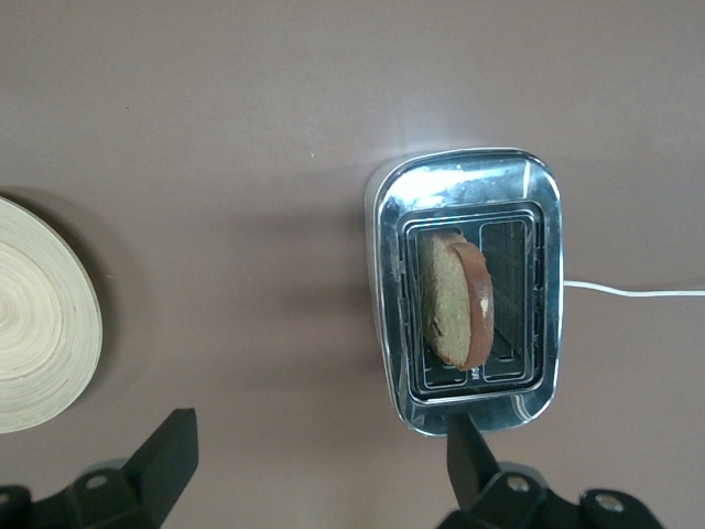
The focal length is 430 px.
1. In order to align with the bread at 454,299, should the arm translate left or right?
right
2. What's the forward offset of the bread at 454,299 from the fingertips along the tool axis (mm)? Roughly is fine. Leave out the unit.
165
